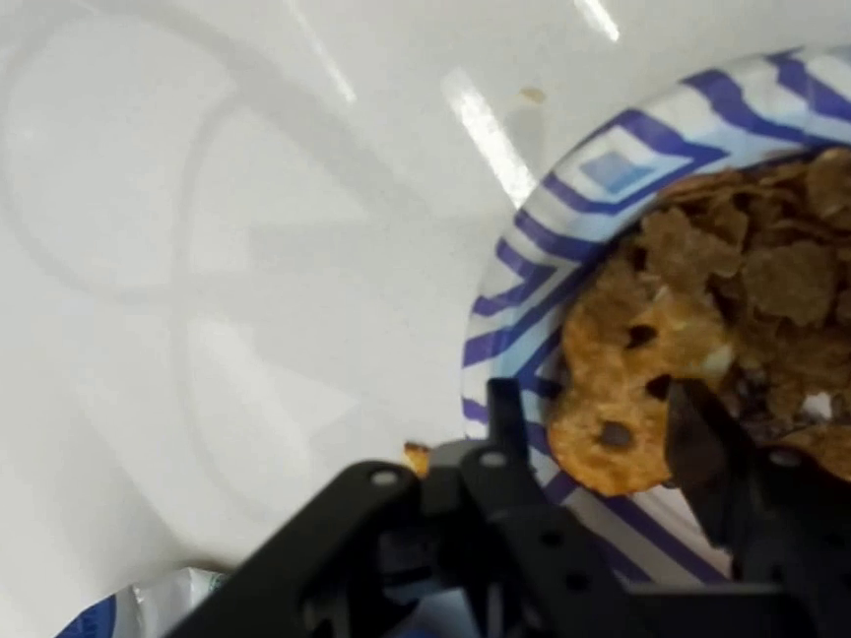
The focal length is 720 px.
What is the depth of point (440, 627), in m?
0.232
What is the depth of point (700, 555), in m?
0.189
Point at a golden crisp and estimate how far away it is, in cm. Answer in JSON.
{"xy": [791, 272], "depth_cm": 15.5}
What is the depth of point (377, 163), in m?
0.198
